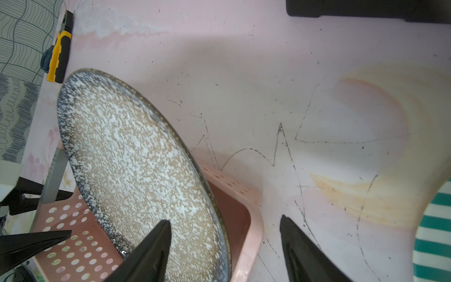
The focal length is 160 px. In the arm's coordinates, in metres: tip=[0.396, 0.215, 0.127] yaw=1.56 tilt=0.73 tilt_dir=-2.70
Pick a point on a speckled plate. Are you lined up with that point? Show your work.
Speckled plate: at (141, 182)
Going straight down, the gripper lands at: (255, 198)
Error right in the picture ≈ -0.107 m
Error up in the picture ≈ 0.019 m
Picture right, in the arm's axes = (cos(yaw), sin(yaw)) = (cos(1.56), sin(1.56)) = (0.011, 1.000)
Picture up, in the arm's axes = (-sin(yaw), cos(yaw)) = (-1.000, 0.011)
Move = error right × picture right + error up × picture up = -0.107 × (0.011, 1.000) + 0.019 × (-1.000, 0.011) = (-0.020, -0.107) m
Goal = tip + move = (0.396, 0.215) + (-0.020, -0.107) = (0.376, 0.108) m
Length of the move = √((-0.020)² + (-0.107)²) = 0.109 m
Lined up (within 0.02 m)? 0.109 ≥ 0.02, so no
